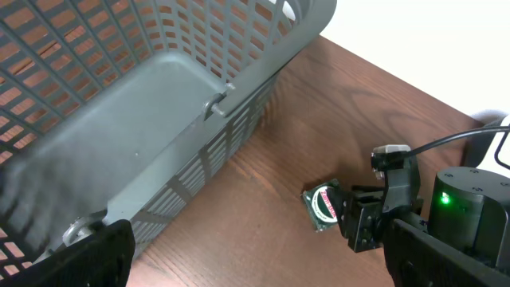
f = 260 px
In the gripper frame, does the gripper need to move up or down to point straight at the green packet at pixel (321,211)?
Down
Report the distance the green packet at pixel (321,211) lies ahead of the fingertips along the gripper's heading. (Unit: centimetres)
24cm
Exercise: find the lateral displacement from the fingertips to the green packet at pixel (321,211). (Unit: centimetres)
Right: 10cm
